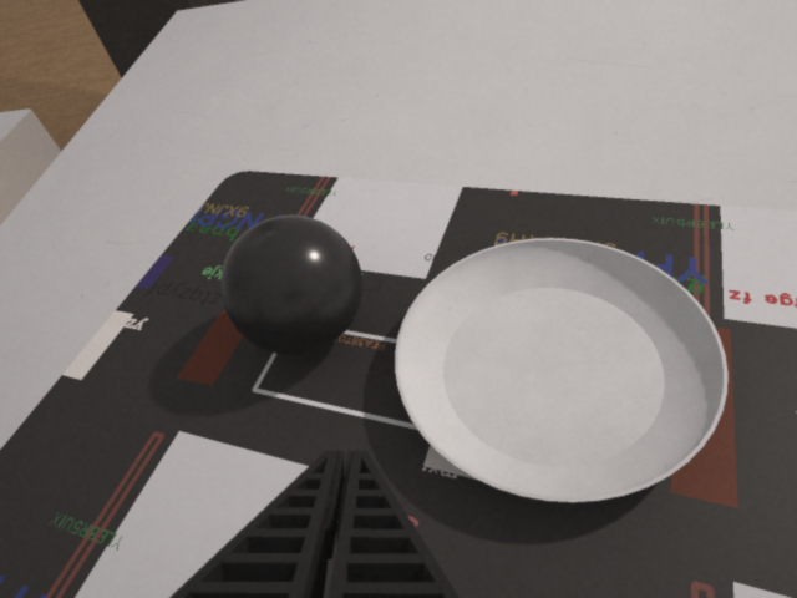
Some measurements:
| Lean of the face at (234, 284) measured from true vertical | 41° |
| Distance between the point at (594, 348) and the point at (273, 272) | 146 millimeters |
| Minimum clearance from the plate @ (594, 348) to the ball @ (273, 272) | 22 millimeters |
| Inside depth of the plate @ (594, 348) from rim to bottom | 15 millimeters |
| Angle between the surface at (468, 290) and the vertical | 58° |
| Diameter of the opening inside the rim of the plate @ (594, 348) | 132 millimeters |
